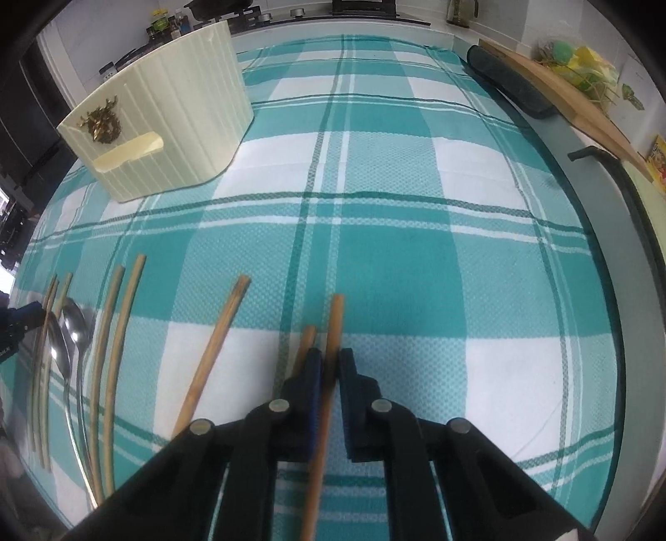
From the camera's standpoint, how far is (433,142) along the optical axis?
18.8 cm

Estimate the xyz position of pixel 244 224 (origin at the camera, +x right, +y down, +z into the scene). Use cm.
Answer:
(-5.8, -4.3, 16.4)

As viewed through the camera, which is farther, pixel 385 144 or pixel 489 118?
pixel 489 118

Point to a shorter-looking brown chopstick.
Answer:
[306, 346]

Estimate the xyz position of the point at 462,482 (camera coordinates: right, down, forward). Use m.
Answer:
(0.032, 0.047, 0.042)

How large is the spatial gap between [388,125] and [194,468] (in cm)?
26.6

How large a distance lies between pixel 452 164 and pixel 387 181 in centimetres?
6.5

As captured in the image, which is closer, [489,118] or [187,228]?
[187,228]

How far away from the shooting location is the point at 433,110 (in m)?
0.212

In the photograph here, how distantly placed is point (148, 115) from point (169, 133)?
2.4 centimetres

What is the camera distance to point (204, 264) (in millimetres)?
155

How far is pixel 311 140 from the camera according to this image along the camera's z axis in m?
0.197

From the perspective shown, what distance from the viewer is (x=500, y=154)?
0.182 m

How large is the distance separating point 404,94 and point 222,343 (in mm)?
315

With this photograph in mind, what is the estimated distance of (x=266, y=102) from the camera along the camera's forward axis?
241 millimetres

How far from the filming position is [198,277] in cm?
15.2

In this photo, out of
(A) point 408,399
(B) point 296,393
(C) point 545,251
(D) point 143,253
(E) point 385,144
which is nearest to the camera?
(B) point 296,393

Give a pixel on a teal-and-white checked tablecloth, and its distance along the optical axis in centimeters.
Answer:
(416,258), 14.5 centimeters

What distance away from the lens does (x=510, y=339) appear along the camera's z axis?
120 millimetres
